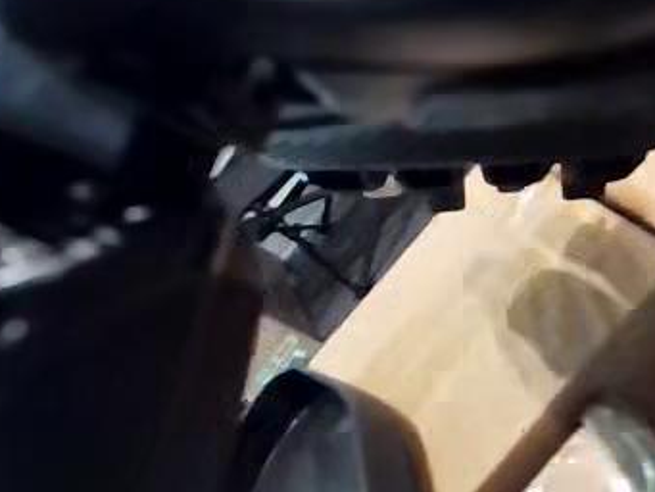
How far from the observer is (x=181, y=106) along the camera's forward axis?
6.5 centimetres

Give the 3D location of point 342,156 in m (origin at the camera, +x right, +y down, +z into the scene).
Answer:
(0.002, -0.012, 0.080)

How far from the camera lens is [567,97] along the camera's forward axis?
0.060 meters

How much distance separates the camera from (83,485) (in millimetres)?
65

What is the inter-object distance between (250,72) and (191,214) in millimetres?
16

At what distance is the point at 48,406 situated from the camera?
5.9 centimetres

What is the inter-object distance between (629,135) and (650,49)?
0.049 ft

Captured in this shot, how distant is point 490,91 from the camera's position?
0.060 meters

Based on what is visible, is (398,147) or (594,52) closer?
(594,52)

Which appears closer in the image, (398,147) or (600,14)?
(600,14)

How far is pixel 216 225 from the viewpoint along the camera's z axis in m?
0.069

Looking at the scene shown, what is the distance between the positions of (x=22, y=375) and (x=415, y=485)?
14.2 centimetres

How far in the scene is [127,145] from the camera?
0.066m

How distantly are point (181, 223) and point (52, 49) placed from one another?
21mm

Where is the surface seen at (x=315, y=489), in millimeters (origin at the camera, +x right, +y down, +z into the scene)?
(-3, 78, 185)

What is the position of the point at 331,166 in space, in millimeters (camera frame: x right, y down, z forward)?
(1, -11, 85)

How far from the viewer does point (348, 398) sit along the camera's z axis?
0.199m

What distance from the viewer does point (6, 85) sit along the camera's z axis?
2.69 inches
